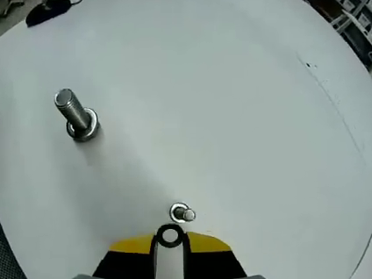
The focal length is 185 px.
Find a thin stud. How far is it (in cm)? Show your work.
Position in the image: (180, 213)
Edges: (169, 213), (195, 213)
Apparent size = 195 - 169 = 26 px
Actual size ~ 2.6 cm
Depth = focal length * actual size / apparent size = 185 * 2.6 / 26 = 18.5 cm
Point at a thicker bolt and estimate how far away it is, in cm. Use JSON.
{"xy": [78, 114], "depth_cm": 15.7}
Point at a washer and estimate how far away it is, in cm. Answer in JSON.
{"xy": [170, 236], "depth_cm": 17.1}
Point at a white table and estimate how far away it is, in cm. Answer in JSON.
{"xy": [220, 75], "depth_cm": 23.4}
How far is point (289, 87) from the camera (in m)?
0.240
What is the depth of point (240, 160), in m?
0.200
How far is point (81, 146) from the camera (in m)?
0.194
